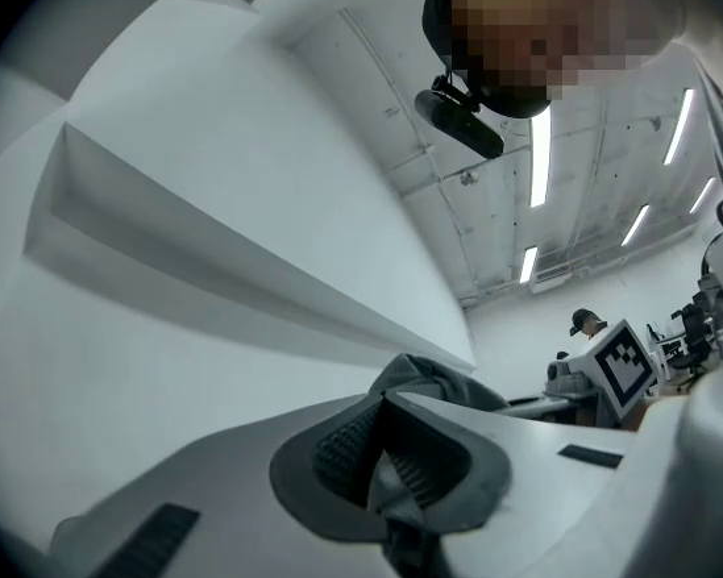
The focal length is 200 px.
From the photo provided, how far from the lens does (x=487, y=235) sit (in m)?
2.734

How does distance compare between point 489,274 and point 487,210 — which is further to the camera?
point 489,274

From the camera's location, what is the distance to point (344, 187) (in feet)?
2.602

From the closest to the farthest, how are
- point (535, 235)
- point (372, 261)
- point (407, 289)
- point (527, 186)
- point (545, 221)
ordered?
1. point (372, 261)
2. point (407, 289)
3. point (527, 186)
4. point (545, 221)
5. point (535, 235)

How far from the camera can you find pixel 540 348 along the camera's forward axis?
321.0 centimetres

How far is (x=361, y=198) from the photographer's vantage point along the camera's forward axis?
0.926 m

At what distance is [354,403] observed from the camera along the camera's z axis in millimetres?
89

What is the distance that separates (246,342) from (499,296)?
17.063 feet

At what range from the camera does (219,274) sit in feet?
1.333

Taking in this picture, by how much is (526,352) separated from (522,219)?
2.838 meters

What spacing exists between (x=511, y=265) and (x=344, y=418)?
452.6 centimetres

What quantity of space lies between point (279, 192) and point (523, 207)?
3359 millimetres

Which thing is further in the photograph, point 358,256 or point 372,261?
point 372,261

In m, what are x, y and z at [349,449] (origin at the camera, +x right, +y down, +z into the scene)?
(-0.006, 0.066, 0.068)

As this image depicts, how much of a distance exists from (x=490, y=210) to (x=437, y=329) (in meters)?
2.088

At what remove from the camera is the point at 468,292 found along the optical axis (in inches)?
153.82

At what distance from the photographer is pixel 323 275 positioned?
478mm

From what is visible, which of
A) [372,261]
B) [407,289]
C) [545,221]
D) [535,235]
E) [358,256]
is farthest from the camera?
[535,235]

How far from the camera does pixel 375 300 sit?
2.215 feet

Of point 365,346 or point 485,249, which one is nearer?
point 365,346

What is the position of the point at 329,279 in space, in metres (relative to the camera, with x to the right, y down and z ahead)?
(-0.079, -0.023, 0.494)

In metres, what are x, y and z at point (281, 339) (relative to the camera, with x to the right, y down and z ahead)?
(-0.210, 0.128, 0.493)

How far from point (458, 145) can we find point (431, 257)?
4.428ft
